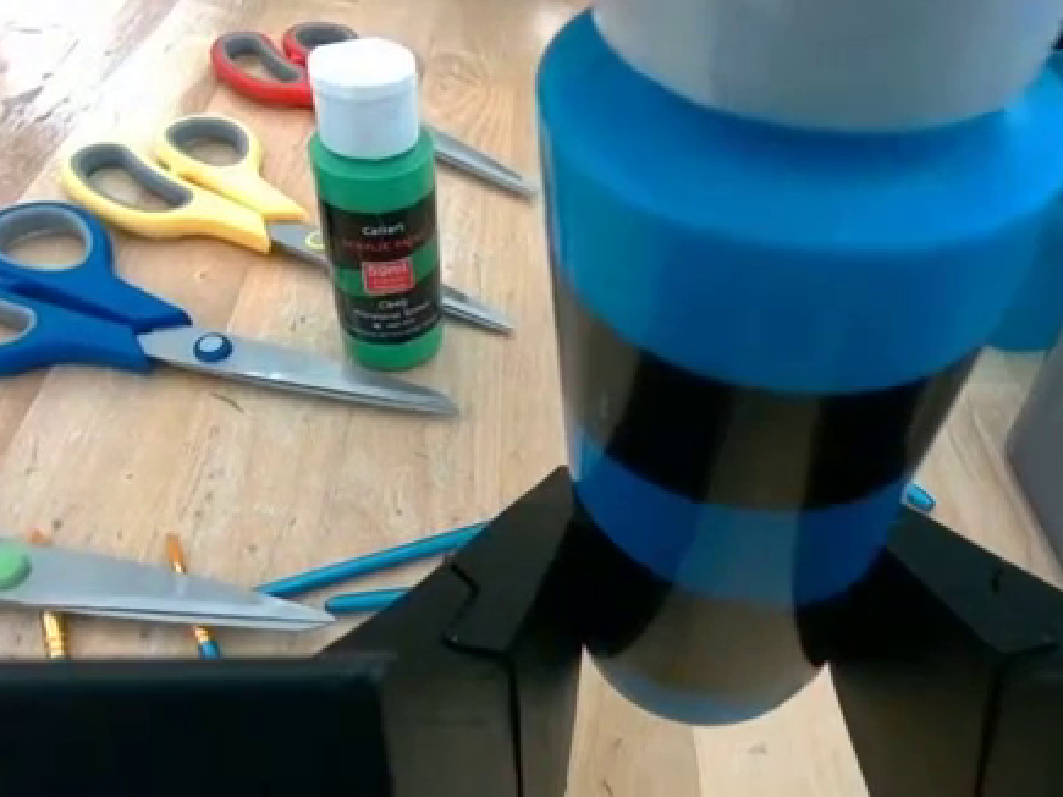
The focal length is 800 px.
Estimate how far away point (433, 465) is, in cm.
23.6
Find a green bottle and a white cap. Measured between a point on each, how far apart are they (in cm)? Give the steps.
Green bottle: pixel (372, 147), depth ≈ 20.5 cm
White cap: pixel (360, 67), depth ≈ 19.8 cm
Gap in the image plane ≈ 1.8 cm
Depth gap = 20.5 − 19.8 = 0.7 cm
Distance = √(gap in the image plane² + depth gap²) = √(1.8² + 0.7²) = 1.9 cm
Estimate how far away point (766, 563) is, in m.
0.07
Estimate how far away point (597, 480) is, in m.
0.07
